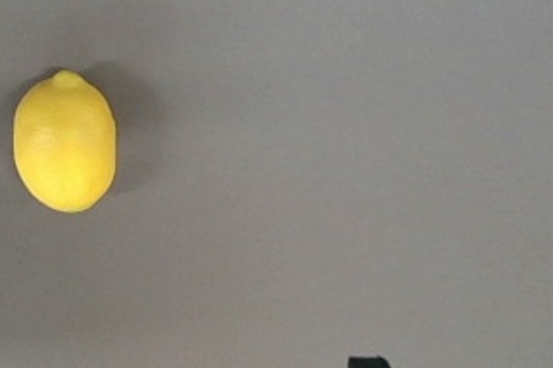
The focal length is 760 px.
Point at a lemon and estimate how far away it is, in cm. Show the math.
Pixel: (63, 122)
Opposite edges: (65, 71), (65, 210)
Span in the image = 210 - 71 = 139 px
True span ~ 8.6 cm
Depth = focal length * true span / span in the image = 760 * 8.6 / 139 = 47.0 cm
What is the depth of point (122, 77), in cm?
50.2
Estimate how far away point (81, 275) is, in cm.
54.7
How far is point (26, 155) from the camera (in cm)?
46.0
